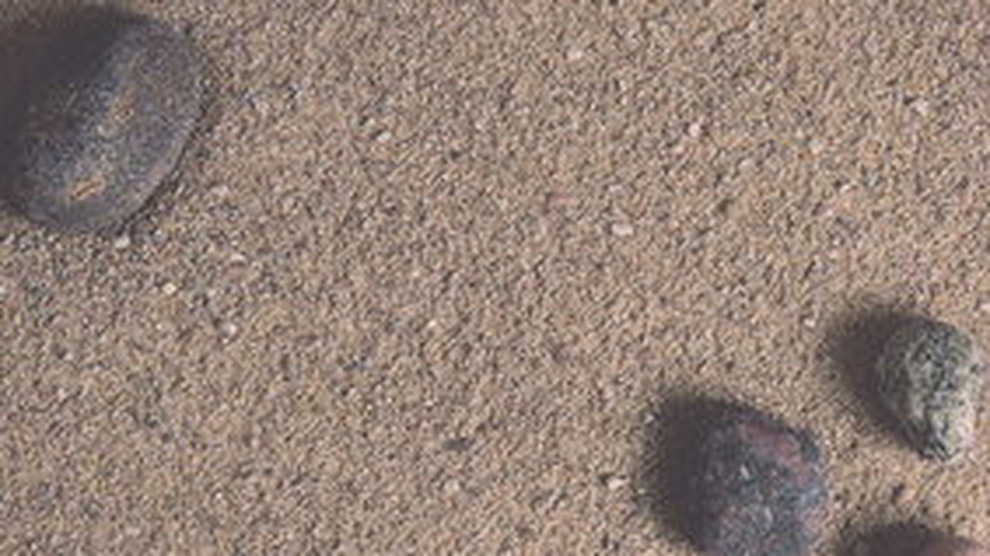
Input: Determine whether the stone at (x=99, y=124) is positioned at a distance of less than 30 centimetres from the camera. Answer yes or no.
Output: Yes
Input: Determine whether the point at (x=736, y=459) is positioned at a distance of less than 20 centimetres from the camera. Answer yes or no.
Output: No
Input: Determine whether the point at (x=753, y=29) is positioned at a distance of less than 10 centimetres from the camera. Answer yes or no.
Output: No
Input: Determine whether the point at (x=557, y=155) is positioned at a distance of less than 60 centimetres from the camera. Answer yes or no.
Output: Yes
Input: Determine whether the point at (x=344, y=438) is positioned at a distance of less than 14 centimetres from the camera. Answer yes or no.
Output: No
